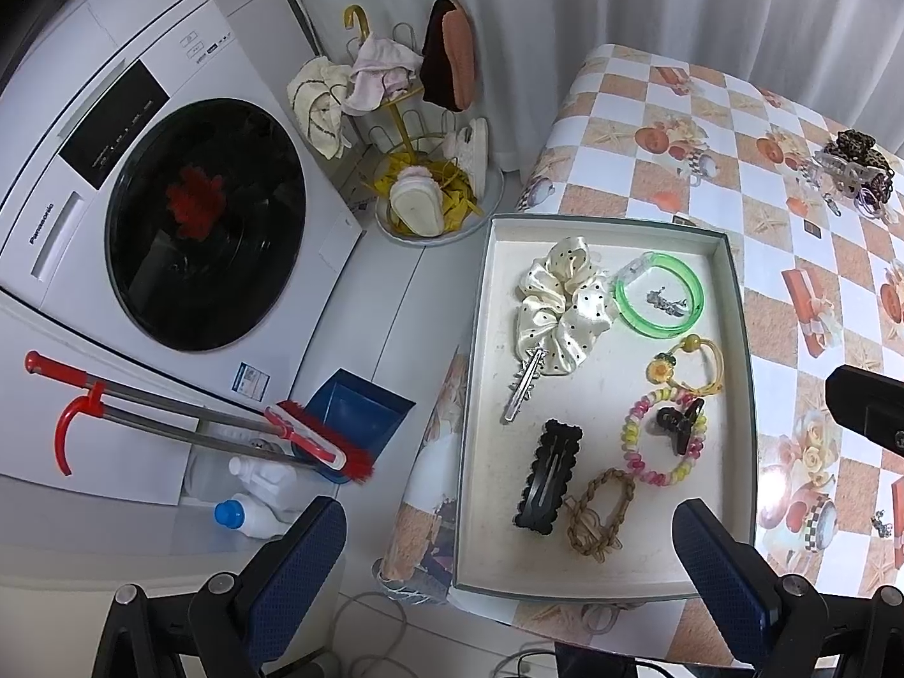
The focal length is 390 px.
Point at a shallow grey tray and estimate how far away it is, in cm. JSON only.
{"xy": [737, 308], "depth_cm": 27.4}
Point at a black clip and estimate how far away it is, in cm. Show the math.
Pixel: (547, 477)
Edge pixels: (532, 530), (566, 424)
Size in pixels = sqrt((566 - 532)**2 + (530 - 424)**2) = 111 px
Real size ~ 8.0 cm
Depth = focal length * real size / size in pixels = 390 * 8.0 / 111 = 28.1 cm
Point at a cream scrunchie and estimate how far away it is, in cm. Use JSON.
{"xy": [561, 306], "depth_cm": 29.1}
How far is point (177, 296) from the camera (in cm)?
49.9
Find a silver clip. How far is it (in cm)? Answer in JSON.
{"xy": [522, 386], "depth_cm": 28.9}
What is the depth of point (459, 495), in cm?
25.1
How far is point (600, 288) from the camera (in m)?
0.279
